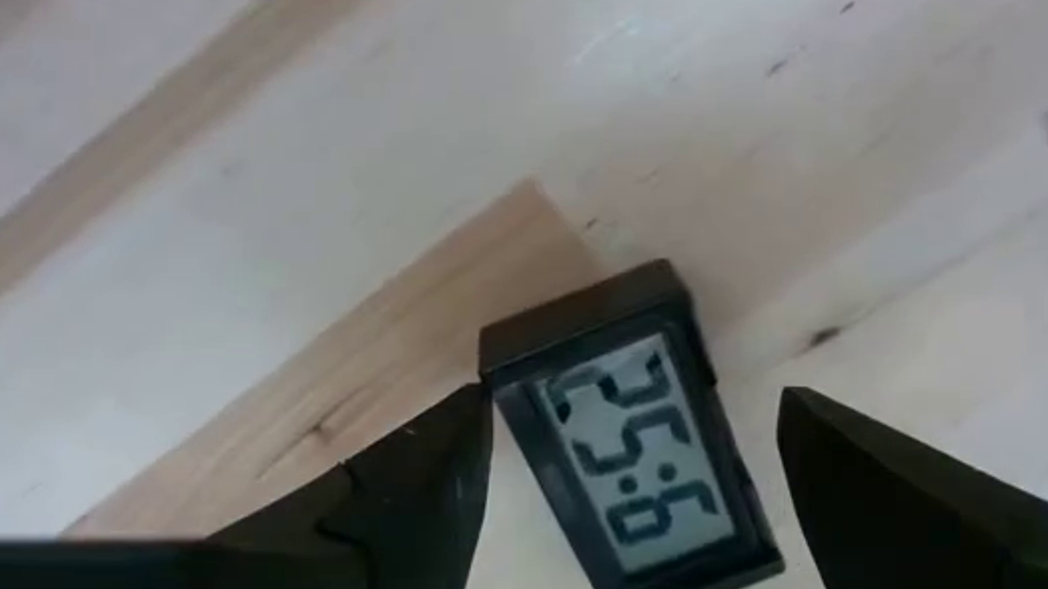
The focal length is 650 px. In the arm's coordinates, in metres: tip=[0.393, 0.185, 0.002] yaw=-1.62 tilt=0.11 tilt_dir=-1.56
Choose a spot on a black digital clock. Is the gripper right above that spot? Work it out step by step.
Black digital clock: at (600, 379)
Going straight down, the gripper lands at: (639, 412)
Offset right in the image ≈ -0.007 m
Offset up in the image ≈ 0.010 m
Image right, in the arm's axes = (cos(yaw), sin(yaw)) = (cos(-1.62), sin(-1.62)) = (-0.049, -0.999)
Image up, in the arm's axes = (-sin(yaw), cos(yaw)) = (0.999, -0.049)
Move = offset right × image right + offset up × image up = -0.007 × (-0.049, -0.999) + 0.010 × (0.999, -0.049) = (0.010, 0.007) m
Goal = tip + move = (0.393, 0.185) + (0.010, 0.007) = (0.403, 0.192) m
Distance to move = √(0.010² + 0.007²) = 0.012 m
Lined up (within 0.02 m)? 0.012 < 0.02, so yes
